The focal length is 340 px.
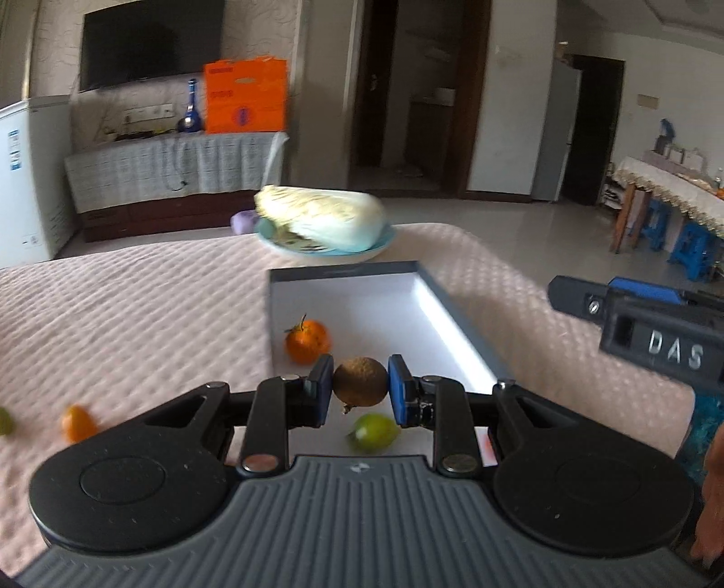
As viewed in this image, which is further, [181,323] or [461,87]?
[461,87]

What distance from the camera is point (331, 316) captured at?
356mm

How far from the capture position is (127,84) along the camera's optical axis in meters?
1.401

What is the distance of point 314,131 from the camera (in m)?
1.998

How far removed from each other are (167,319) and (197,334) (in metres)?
0.050

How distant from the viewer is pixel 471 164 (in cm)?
253.4

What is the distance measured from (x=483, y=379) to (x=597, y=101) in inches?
169.00

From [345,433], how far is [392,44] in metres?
3.664

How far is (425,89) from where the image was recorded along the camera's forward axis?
317.8 centimetres

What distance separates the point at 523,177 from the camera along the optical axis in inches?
109.97

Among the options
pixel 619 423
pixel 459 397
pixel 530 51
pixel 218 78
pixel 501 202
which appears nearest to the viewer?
pixel 459 397

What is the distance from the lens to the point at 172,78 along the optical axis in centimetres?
150.3

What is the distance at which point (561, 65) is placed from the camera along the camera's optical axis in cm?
227.7

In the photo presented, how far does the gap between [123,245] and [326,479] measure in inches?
74.46

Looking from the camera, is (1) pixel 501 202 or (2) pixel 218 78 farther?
(1) pixel 501 202

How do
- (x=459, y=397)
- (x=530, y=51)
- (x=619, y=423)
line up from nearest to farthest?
(x=459, y=397), (x=619, y=423), (x=530, y=51)

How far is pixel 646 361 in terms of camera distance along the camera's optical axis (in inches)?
3.12

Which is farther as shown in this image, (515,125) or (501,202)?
(501,202)

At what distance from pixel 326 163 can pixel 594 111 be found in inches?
128.21

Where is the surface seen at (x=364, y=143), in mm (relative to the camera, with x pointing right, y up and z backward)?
(30, 1450, -3295)

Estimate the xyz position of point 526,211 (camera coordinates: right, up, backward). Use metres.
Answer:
(1.508, 0.665, -2.779)

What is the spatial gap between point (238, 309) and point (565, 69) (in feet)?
11.643

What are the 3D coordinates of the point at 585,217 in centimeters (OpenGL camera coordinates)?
(236.7, 70.2, -295.5)
